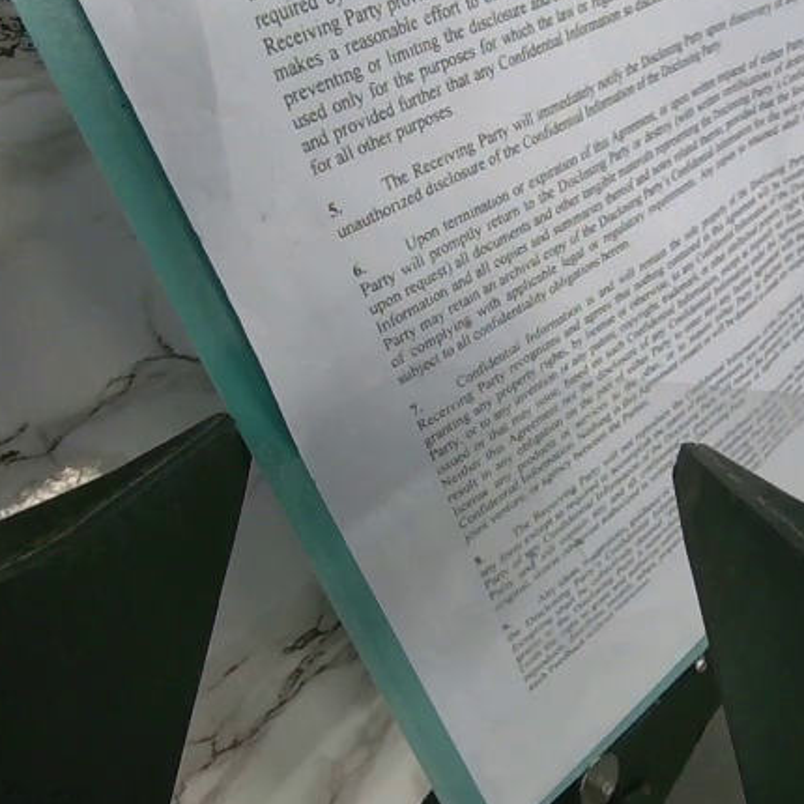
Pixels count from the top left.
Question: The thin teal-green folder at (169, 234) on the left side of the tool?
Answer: Yes.

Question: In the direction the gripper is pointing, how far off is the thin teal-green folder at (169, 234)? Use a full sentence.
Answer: Only counting the approach direction, the thin teal-green folder at (169, 234) is forward of the fingertip plane by 0.8 inches.

